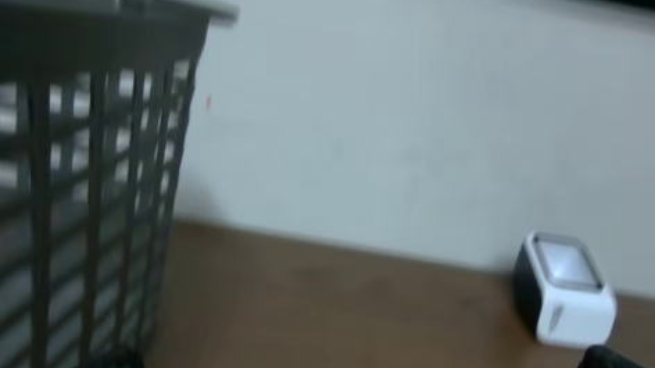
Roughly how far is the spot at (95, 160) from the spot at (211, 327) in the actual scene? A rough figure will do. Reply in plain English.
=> Estimated: 26 centimetres.
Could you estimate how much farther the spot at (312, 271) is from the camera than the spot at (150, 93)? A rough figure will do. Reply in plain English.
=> Looks like 31 centimetres.
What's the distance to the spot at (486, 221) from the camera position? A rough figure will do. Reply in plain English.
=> About 61 centimetres.
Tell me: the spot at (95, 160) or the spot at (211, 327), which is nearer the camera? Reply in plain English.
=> Closer: the spot at (95, 160)
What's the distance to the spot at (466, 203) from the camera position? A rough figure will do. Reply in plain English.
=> Maybe 61 centimetres.
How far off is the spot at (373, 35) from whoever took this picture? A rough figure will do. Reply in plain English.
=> Roughly 56 centimetres.
